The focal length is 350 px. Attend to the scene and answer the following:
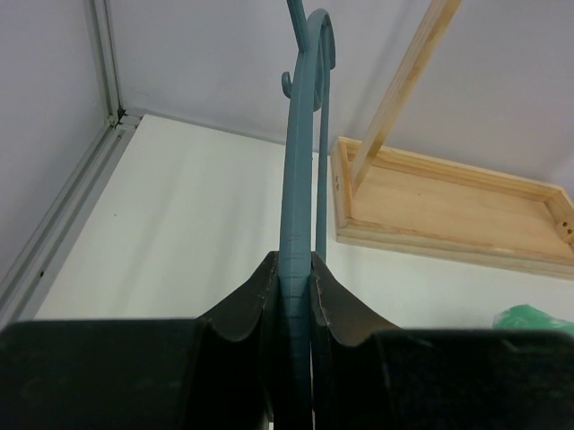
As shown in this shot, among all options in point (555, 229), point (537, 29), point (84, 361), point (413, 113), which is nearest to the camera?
point (84, 361)

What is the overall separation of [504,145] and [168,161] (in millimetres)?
710

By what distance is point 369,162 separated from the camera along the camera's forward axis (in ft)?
1.978

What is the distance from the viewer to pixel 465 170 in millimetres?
780

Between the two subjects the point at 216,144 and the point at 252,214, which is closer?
the point at 252,214

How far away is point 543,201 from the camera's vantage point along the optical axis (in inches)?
33.30

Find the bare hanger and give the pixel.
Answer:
[301, 170]

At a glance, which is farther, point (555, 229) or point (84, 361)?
point (555, 229)

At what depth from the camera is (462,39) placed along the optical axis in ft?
1.974

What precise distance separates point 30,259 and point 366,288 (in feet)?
1.645

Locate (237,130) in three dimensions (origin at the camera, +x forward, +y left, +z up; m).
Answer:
(0.757, 0.118, 0.185)

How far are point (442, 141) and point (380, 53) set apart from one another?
255mm

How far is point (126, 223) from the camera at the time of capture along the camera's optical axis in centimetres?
54.1

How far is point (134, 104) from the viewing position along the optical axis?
72.3 centimetres

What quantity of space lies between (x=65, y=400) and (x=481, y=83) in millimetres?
785

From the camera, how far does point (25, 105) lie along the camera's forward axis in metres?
0.459

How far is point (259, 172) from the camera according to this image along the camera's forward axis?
0.681 metres

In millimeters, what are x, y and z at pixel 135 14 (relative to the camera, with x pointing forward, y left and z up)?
(592, 266, 343)
